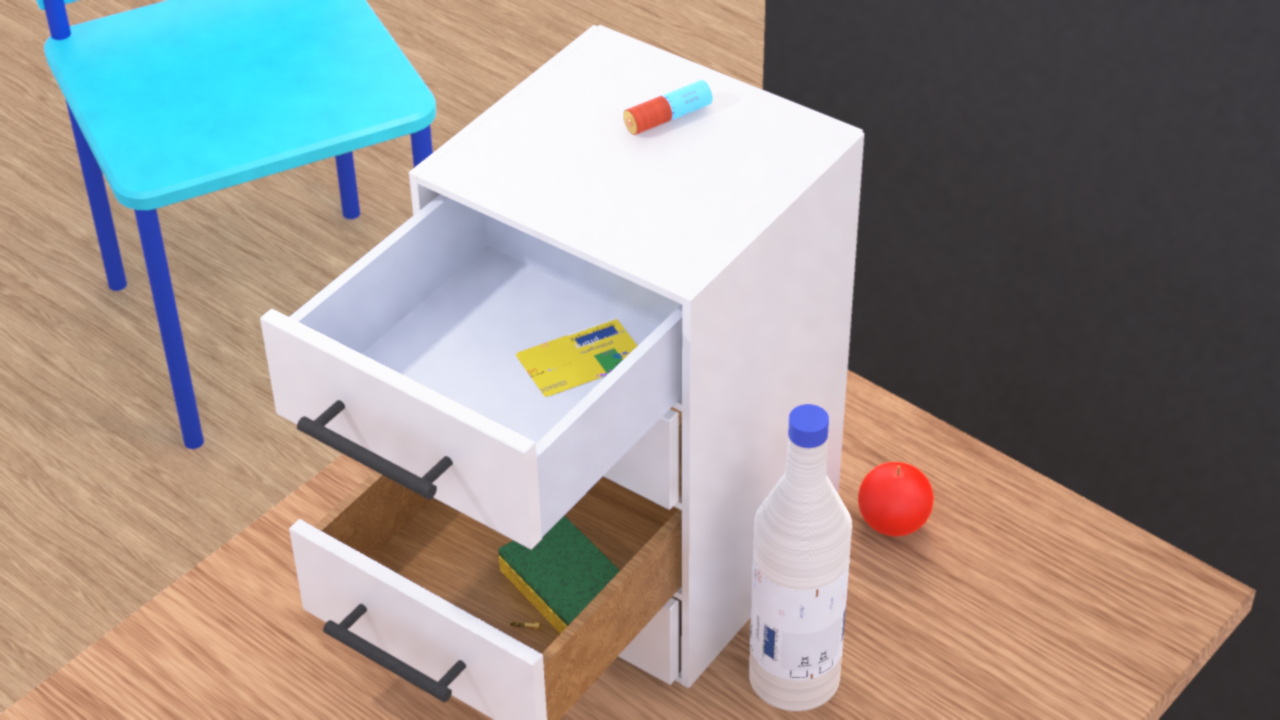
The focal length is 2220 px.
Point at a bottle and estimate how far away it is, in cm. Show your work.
Position in the image: (800, 575)
Opposite edges: (753, 555), (848, 559)
Size in the image = sqrt((848 - 753)^2 + (559 - 555)^2) = 95 px
True size ≈ 7.4 cm
Distance from the camera = focal length * true size / size in the image = 2220 * 7.4 / 95 = 172.9 cm
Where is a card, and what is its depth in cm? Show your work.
Position in the image: (577, 357)
Opposite edges: (529, 375), (631, 339)
Size in the image = sqrt((631 - 529)^2 + (375 - 339)^2) = 108 px
True size ≈ 8.4 cm
Distance from the camera = focal length * true size / size in the image = 2220 * 8.4 / 108 = 172.7 cm
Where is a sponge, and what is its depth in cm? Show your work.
Position in the image: (558, 572)
Opposite edges: (525, 595), (584, 536)
Size in the image = sqrt((584 - 525)^2 + (595 - 536)^2) = 83 px
True size ≈ 7.0 cm
Distance from the camera = focal length * true size / size in the image = 2220 * 7.0 / 83 = 187.2 cm
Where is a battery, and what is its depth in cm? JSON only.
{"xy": [667, 107], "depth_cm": 169.7}
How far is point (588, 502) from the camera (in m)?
1.85
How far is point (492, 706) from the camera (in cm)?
167.7
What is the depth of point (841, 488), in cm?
201.8
